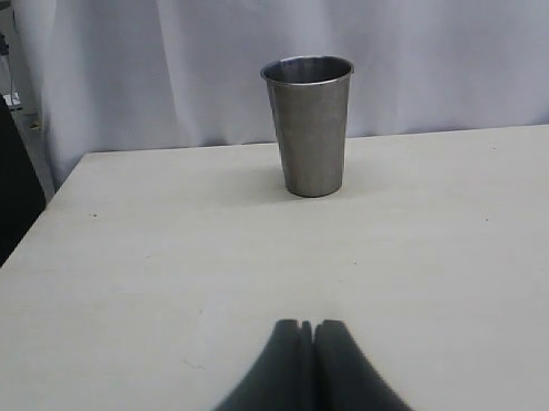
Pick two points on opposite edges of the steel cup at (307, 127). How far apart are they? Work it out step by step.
Physical span ≈ 14.5 cm
Opposite edges: (307, 56), (307, 197)
Span in the image = 197 − 56 = 141 px
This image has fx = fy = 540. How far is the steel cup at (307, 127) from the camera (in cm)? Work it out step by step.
Distance from the camera = focal length × physical span ÷ span in the image = 540 × 14.5 ÷ 141 = 55.5 cm
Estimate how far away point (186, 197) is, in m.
0.578
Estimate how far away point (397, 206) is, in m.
0.530
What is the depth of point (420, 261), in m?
0.450
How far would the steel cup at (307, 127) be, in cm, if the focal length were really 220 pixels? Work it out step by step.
Distance from the camera = focal length × physical span ÷ span in the image = 220 × 14.5 ÷ 141 = 22.6 cm
